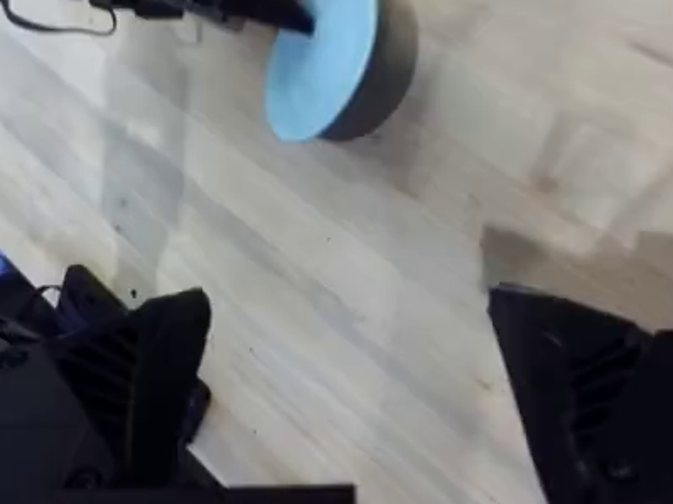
**20 cm: is the plate at 323,49 farther than that from the camera? True or false?**
true

**Which is at a greater distance from the camera, pixel 565,233 or pixel 258,331?**
pixel 258,331

**Estimate the distance that separates the plate at 323,49 and pixel 216,415. In centimetres, please. Number only.**
31.5

**Work out how far pixel 177,162 is from pixel 258,331. In centimetres, please. Number only.**
15.5

